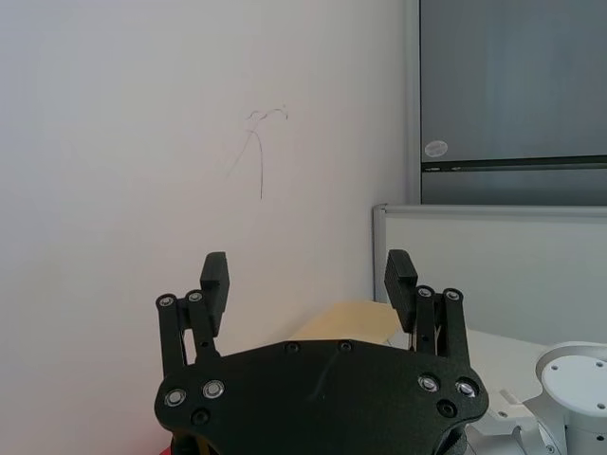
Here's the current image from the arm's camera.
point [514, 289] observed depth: 82.8 centimetres
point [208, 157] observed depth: 51.2 centimetres
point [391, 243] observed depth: 95.5 centimetres
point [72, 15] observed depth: 36.0 centimetres
